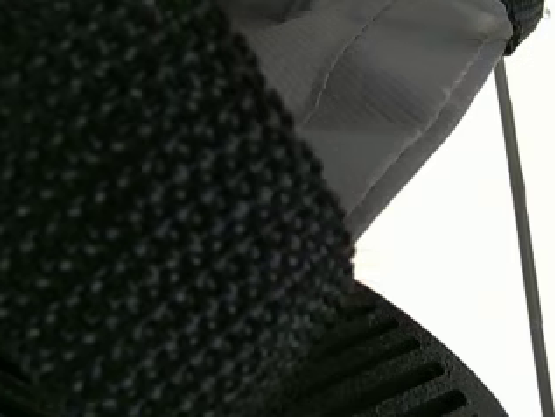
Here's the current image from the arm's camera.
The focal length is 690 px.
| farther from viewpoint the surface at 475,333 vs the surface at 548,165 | The surface at 548,165. |
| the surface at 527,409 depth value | 0.486 metres. |
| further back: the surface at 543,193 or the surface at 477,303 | The surface at 543,193. |
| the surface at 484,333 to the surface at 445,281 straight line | 0.050 metres. |
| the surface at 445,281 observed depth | 0.458 metres. |
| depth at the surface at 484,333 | 0.473 metres. |
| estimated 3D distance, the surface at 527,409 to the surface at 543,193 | 0.169 metres. |
